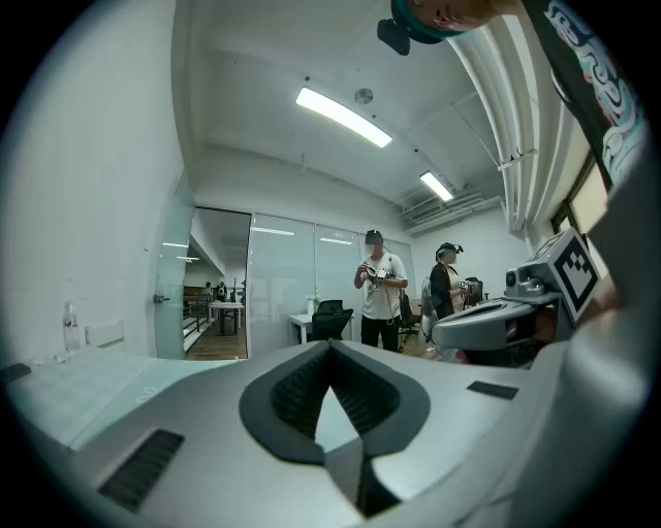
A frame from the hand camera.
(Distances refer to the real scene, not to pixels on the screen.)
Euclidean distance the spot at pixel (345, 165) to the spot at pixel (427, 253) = 343.6 cm
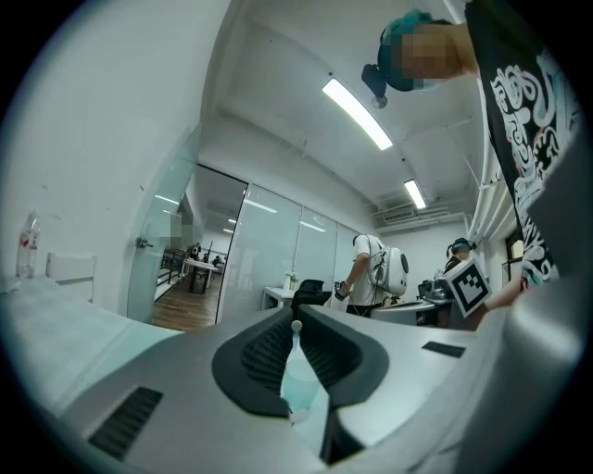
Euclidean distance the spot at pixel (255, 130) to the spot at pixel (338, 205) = 249.6 cm
